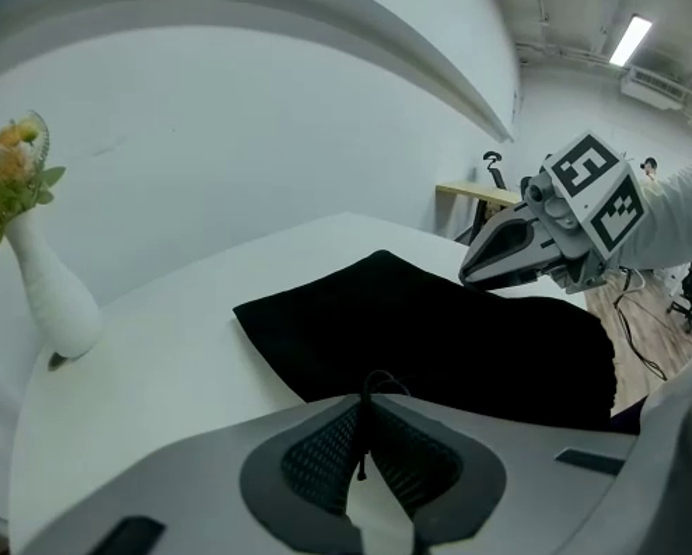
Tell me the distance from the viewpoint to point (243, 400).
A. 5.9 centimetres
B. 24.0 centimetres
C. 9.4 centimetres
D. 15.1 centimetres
D
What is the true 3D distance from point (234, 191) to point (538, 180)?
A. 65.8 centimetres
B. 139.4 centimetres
A
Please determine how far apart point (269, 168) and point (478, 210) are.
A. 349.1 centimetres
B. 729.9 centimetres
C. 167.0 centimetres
C
